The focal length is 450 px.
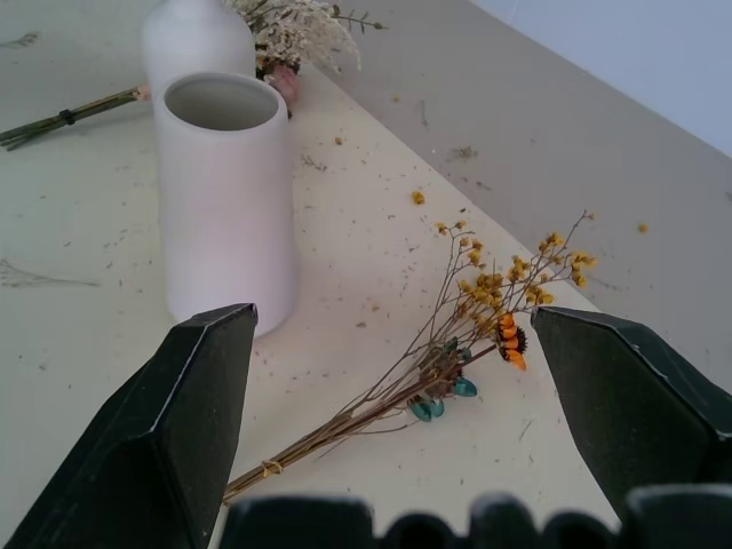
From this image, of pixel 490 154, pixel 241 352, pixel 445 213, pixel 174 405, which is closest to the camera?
pixel 174 405

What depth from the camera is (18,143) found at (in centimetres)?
35.6

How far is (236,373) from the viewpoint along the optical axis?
90 mm

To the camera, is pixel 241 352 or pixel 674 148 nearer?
pixel 241 352

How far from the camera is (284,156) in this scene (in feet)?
0.698

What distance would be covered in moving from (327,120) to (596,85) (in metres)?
0.447

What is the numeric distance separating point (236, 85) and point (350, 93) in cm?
31.8

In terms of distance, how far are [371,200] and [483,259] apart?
0.357 feet

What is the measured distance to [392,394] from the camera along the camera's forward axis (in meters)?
0.283

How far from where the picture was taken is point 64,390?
0.801ft

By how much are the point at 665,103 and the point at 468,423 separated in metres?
0.565

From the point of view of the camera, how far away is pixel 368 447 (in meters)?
0.258

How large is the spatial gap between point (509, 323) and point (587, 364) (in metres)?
0.198

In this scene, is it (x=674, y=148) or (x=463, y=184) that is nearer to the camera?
(x=463, y=184)

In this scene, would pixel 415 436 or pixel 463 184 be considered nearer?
pixel 415 436

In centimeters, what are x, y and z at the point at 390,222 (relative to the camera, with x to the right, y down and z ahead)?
(2.5, -4.4, 38.5)

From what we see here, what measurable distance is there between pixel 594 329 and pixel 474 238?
31.8 centimetres

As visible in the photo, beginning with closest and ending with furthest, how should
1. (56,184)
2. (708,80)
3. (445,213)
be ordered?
(56,184), (445,213), (708,80)

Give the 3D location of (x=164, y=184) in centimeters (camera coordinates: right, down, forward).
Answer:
(-9.4, -4.3, 21.6)

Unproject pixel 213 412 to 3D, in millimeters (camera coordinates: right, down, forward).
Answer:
(-25, 23, 76)

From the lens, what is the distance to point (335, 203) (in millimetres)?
388

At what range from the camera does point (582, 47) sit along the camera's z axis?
25.55 inches

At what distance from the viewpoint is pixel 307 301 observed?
12.41 inches
